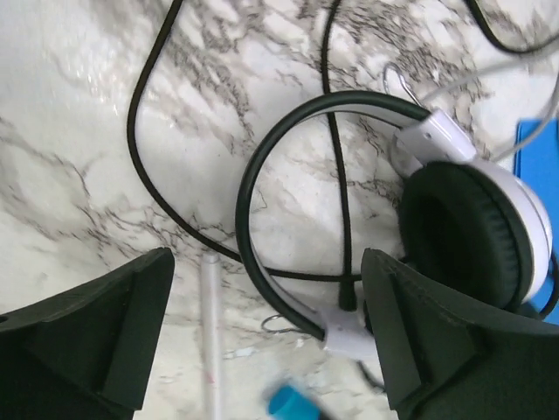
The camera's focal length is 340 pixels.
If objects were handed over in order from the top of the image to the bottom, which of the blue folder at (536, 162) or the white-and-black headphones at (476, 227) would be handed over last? The white-and-black headphones.
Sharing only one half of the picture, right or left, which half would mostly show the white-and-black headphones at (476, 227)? Right.
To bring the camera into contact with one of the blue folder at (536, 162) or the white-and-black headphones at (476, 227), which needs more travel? The blue folder.
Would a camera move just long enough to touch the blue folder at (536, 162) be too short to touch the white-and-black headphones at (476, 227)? No.
